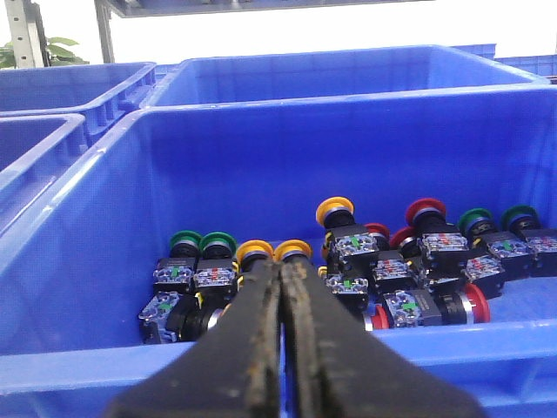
1. Determine whether the button bodies at x=355, y=244 or pixel x=468, y=192 is closer to the camera.
The button bodies at x=355, y=244.
2. what is distance between pixel x=156, y=106 and the button bodies at x=355, y=244
Answer in centimetres. Don't use digits.
Twenty-three centimetres.
3. Of pixel x=3, y=346 and pixel x=534, y=241, which is a longer way from the camera?
Pixel x=534, y=241.
4. From where this photo was taken, how far away is pixel x=442, y=381? Answer in centimetres. Don't use digits.
Six centimetres.
5. Is distance camera to pixel x=156, y=106 smaller than 90 centimetres? Write 1 for yes and 0 for no.
1
6. Estimate the real-world distance between pixel x=216, y=164 and pixel x=442, y=381. Answer in centimetres. Don't use digits.
Thirty-eight centimetres.
